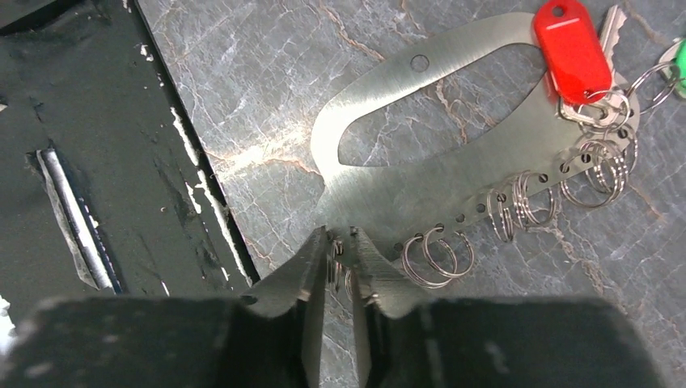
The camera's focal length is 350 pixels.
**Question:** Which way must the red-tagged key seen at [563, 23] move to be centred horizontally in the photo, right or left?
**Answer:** left

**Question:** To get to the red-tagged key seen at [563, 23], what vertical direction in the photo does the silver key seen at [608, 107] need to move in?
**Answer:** up

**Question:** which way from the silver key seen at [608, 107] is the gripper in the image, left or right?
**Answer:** left

